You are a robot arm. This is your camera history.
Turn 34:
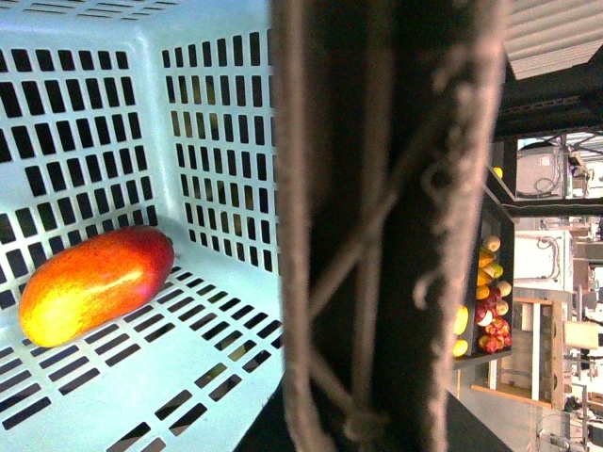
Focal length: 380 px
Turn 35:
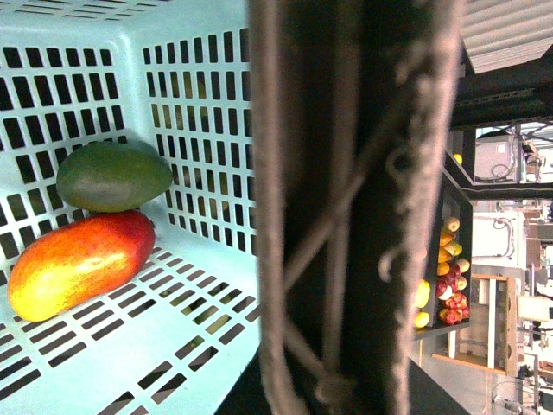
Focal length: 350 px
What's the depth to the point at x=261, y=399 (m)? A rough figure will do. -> The depth is 0.06 meters.
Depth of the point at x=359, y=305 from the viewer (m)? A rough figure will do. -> Roughly 0.06 meters from the viewpoint.
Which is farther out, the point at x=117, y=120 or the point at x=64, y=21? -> I think the point at x=117, y=120.
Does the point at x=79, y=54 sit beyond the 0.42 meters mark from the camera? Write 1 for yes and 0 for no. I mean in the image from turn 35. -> 0
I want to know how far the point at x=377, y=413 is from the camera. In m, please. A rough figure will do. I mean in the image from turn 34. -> Maybe 0.06 meters.
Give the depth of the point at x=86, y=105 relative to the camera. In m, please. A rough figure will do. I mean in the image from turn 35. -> The depth is 0.25 meters.
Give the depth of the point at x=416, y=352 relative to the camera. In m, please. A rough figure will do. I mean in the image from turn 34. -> The point at x=416, y=352 sits about 0.06 meters away.
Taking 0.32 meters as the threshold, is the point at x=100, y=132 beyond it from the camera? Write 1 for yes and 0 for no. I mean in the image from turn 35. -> 0
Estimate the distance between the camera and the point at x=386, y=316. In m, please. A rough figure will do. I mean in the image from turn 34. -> About 0.06 meters.
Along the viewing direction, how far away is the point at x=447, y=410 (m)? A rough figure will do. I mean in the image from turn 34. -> Its depth is about 0.06 meters.
